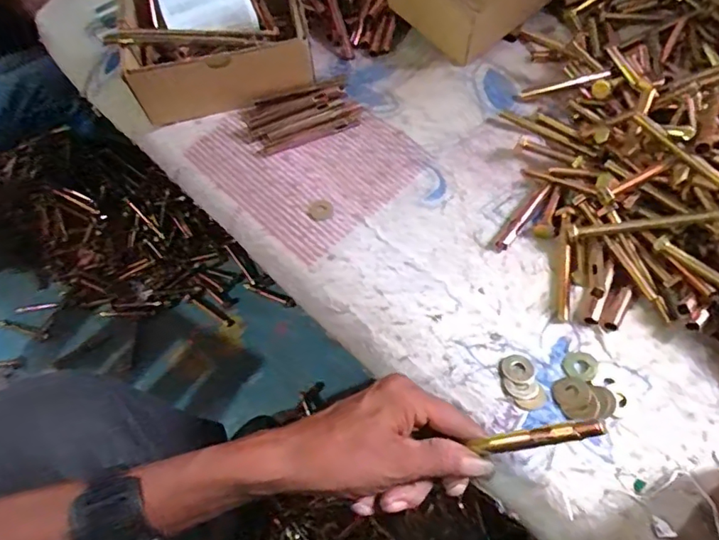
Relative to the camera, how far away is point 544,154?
19.08 inches

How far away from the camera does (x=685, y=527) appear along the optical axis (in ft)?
1.088

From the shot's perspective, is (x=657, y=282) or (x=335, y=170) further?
(x=335, y=170)

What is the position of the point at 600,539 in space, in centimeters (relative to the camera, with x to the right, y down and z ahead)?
(15.2, 16.9, 32.5)

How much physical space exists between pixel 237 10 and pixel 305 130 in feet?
0.467

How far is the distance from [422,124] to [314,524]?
56.3 cm

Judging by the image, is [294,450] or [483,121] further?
[483,121]

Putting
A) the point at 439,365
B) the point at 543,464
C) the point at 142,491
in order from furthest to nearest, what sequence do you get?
1. the point at 439,365
2. the point at 543,464
3. the point at 142,491

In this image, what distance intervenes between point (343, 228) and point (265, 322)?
0.563m

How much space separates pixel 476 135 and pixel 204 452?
38.8 cm

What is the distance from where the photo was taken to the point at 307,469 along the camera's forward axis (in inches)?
11.77

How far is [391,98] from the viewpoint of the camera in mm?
553

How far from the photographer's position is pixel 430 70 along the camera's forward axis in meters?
0.576

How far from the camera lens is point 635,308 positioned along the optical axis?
416 millimetres

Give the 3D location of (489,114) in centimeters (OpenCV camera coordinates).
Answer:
(13.4, -16.1, 53.3)

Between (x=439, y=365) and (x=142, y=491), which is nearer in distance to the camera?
(x=142, y=491)

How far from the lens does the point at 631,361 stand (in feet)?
1.296

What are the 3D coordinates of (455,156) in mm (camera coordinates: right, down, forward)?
(96, -113, 514)

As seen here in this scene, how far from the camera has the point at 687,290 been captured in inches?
15.66

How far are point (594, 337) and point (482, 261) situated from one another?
10.8 centimetres

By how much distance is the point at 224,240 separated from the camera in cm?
105.6

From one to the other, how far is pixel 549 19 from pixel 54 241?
37.51 inches

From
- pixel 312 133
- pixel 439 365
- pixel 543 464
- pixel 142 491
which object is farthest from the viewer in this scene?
pixel 312 133
